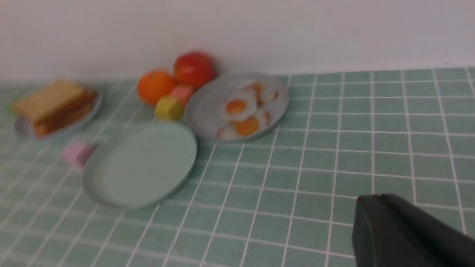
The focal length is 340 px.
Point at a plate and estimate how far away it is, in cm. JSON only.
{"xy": [139, 166], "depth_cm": 55.3}
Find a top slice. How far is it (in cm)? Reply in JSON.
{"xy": [45, 103], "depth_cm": 66.3}
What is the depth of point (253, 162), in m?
0.51
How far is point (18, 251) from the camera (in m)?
0.48
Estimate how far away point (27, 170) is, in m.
0.62
